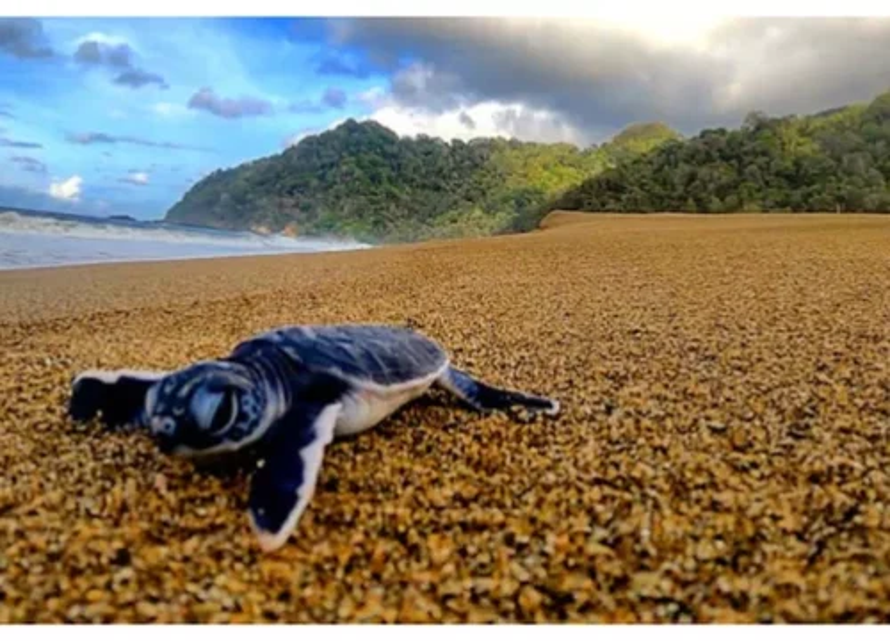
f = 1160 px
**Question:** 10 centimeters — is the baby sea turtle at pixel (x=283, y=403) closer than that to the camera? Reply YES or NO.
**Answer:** NO.

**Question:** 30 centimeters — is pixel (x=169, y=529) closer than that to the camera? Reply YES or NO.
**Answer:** YES.

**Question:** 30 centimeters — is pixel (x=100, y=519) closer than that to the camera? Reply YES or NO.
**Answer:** YES.

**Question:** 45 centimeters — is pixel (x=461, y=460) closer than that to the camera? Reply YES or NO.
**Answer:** YES.

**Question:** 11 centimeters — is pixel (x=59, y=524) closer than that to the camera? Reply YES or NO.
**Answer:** NO.

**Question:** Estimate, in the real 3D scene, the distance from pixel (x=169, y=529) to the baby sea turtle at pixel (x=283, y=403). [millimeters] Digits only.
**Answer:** 29

